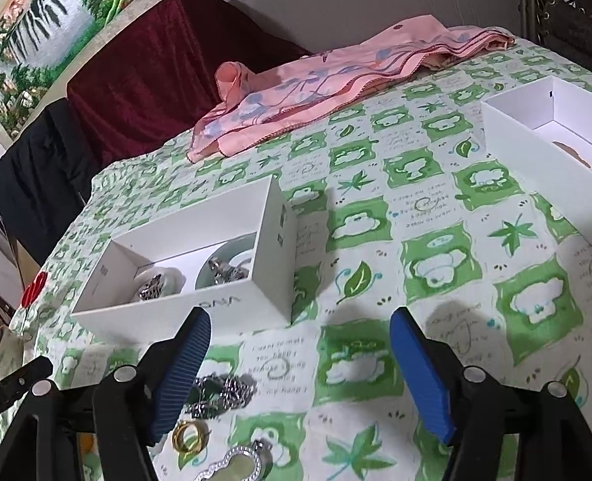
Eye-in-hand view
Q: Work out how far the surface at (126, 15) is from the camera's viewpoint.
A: 56.2 cm.
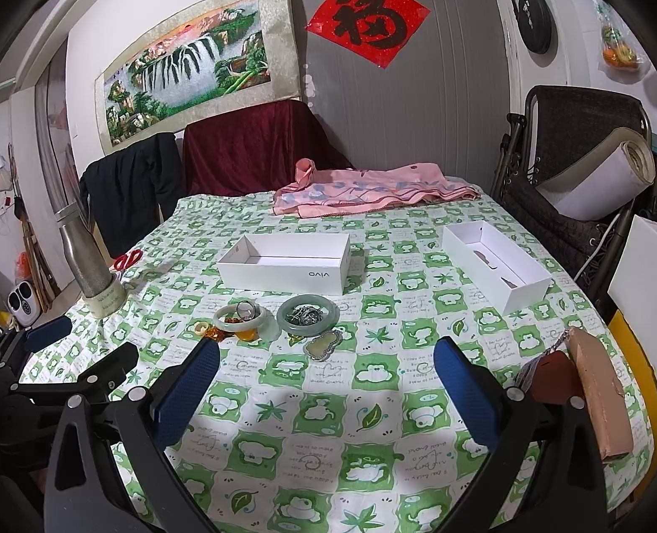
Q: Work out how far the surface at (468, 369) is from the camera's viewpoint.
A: 7.9 cm.
